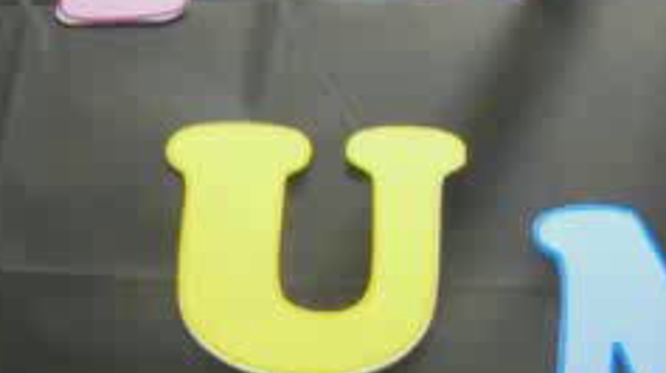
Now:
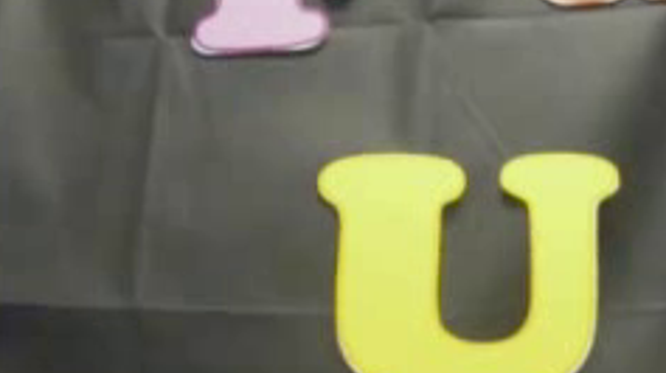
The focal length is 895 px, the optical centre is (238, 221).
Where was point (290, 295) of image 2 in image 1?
[135, 260]
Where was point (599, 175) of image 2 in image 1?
[446, 150]
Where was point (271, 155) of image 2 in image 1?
[126, 123]
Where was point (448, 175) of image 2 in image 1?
[294, 145]
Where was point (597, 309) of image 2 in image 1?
[438, 283]
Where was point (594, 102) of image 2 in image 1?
[448, 79]
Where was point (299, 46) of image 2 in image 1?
[159, 17]
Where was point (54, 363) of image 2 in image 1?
out of view
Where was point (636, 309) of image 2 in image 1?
[479, 285]
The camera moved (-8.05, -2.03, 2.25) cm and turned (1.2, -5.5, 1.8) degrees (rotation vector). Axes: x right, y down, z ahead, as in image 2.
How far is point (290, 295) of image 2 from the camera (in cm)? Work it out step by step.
In image 1: (135, 260)
Lens distortion: too large to triangulate
Depth ≈ 105.7 cm
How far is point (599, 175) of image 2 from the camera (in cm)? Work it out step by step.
In image 1: (446, 150)
Lens distortion: too large to triangulate
Depth ≈ 97.9 cm
